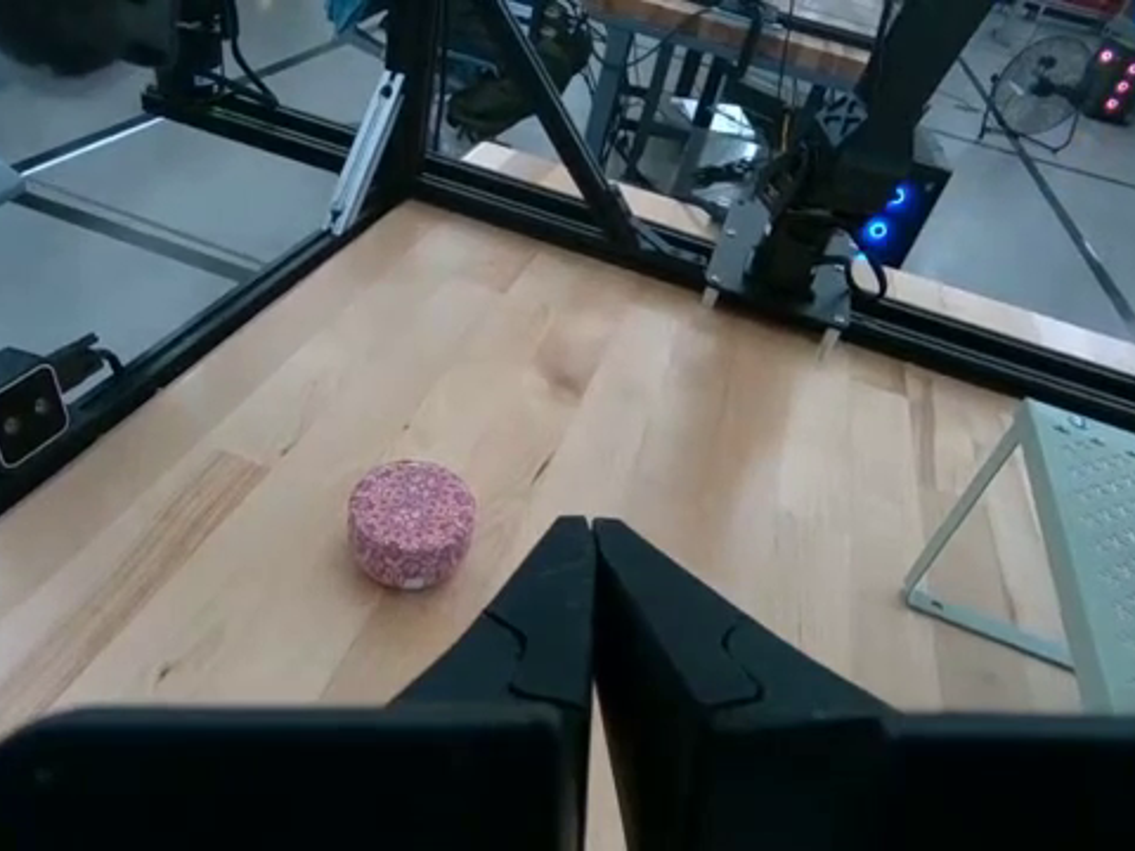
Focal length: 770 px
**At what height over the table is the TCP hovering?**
24.0 cm

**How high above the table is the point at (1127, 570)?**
13.5 cm

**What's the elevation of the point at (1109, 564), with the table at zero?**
13.5 cm

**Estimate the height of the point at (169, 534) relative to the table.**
0.0 cm

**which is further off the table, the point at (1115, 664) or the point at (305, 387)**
the point at (1115, 664)

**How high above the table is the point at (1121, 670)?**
13.4 cm

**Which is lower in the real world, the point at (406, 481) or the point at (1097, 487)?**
the point at (406, 481)

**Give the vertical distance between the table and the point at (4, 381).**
5.7 cm

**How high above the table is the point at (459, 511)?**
3.7 cm

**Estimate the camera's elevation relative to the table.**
32.1 cm

